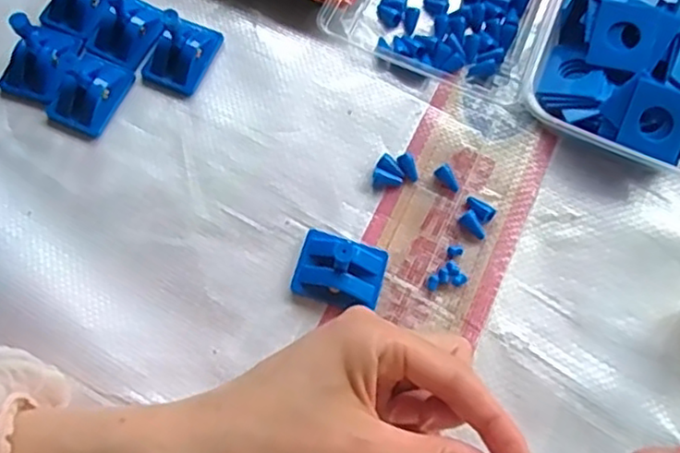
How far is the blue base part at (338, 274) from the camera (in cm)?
34.0
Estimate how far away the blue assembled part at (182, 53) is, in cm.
38.3
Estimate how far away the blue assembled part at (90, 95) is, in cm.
37.5
